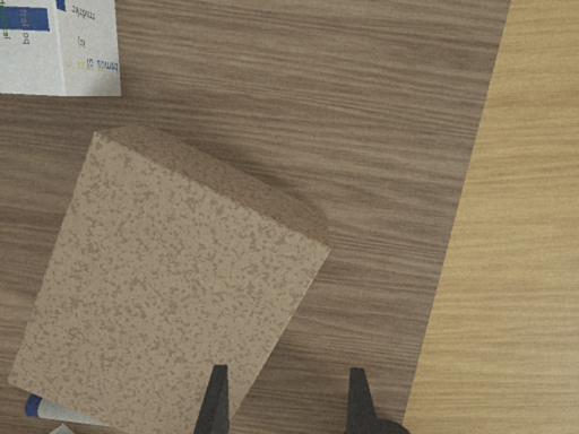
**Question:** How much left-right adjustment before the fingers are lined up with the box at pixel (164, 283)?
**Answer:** 5.6 cm left.

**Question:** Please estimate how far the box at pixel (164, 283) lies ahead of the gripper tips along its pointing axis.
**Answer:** 7.4 cm.

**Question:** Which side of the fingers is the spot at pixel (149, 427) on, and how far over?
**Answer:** 7.1 cm left.

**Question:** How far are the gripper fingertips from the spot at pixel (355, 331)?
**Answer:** 14.5 cm.

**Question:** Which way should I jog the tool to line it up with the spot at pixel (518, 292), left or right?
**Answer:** Right.

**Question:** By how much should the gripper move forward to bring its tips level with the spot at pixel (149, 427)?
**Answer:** 7.5 cm.

